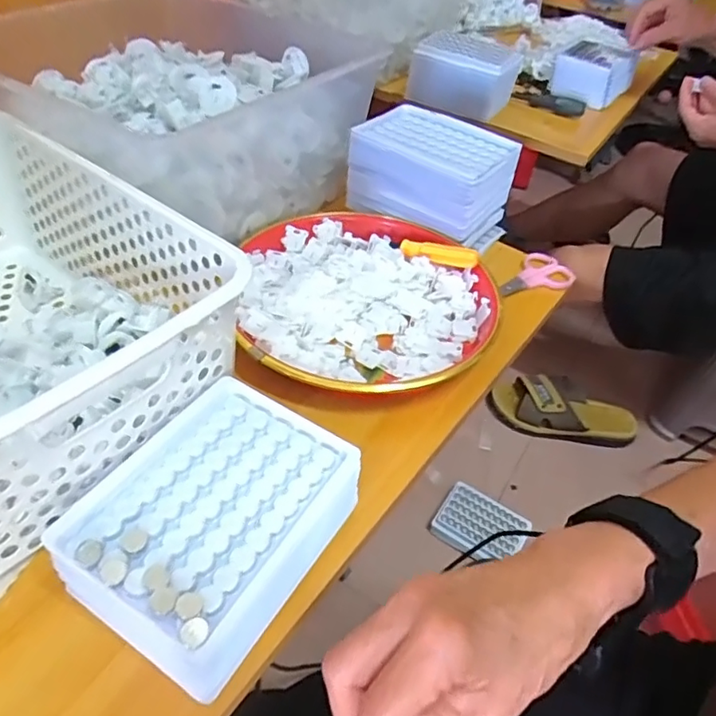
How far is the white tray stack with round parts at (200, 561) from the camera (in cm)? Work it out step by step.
Opposite edges: (289, 409), (121, 638)
Actual size across the line of sight ≈ 15.0 cm
Size in pixels = √((289 − 121)² + (638 − 409)²) = 284 px
Focal length ≈ 570 px
Distance = focal length × actual size ÷ size in pixels = 570 × 15.0 ÷ 284 = 30.1 cm
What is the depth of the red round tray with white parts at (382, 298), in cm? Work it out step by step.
Opposite edges: (239, 303), (500, 303)
Actual size across the line of sight ≈ 21.0 cm
Size in pixels = 500 − 239 = 261 px
Distance = focal length × actual size ÷ size in pixels = 570 × 21.0 ÷ 261 = 45.9 cm
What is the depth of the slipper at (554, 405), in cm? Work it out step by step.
Opposite edges: (487, 398), (637, 420)
Actual size across the line of sight ≈ 27.9 cm
Size in pixels = √((637 − 487)² + (420 − 398)²) = 152 px
Distance = focal length × actual size ÷ size in pixels = 570 × 27.9 ÷ 152 = 104.6 cm
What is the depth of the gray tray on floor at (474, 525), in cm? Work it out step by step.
Opposite edges: (441, 503), (519, 551)
Actual size across the line of sight ≈ 14.1 cm
Size in pixels = √((519 − 441)² + (551 − 503)²) = 92 px
Distance = focal length × actual size ÷ size in pixels = 570 × 14.1 ÷ 92 = 87.4 cm
